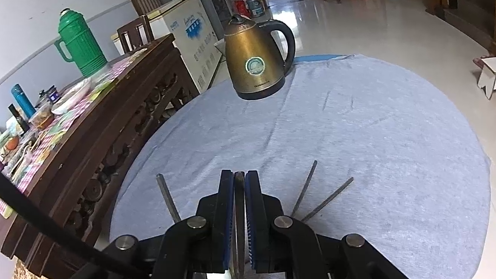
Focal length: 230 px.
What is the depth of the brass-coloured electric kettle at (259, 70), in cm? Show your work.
Real size ≈ 20.9 cm
Edges: (259, 23), (259, 98)
Apparent size = 98 - 23 = 75 px
Distance from the camera = focal length × real size / apparent size = 230 × 20.9 / 75 = 64.1 cm
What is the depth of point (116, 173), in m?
0.58
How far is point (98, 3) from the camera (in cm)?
168.2
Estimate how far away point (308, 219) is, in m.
0.33
